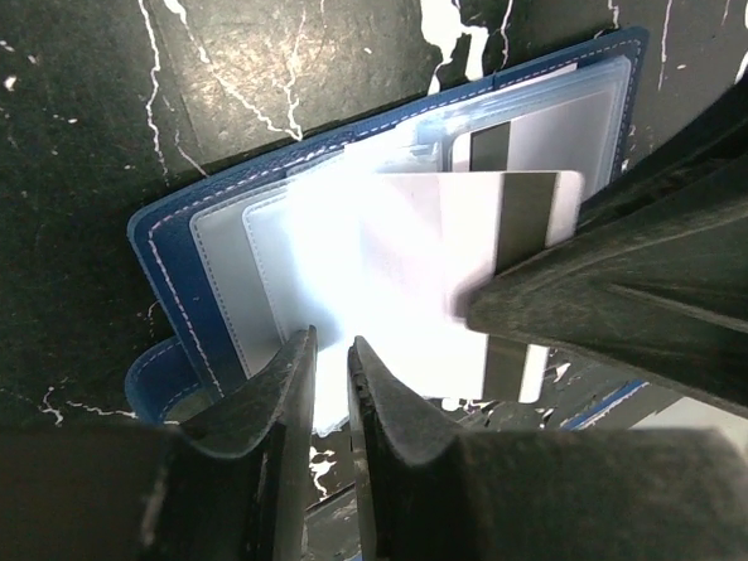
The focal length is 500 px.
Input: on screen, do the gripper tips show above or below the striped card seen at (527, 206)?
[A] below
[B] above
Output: A
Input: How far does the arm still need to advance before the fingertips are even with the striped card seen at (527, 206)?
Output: 9mm
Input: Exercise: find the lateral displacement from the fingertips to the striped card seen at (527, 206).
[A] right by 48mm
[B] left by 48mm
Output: A
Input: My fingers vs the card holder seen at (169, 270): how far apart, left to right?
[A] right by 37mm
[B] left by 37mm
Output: B
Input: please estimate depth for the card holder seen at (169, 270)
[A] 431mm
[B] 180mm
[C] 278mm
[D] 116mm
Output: D
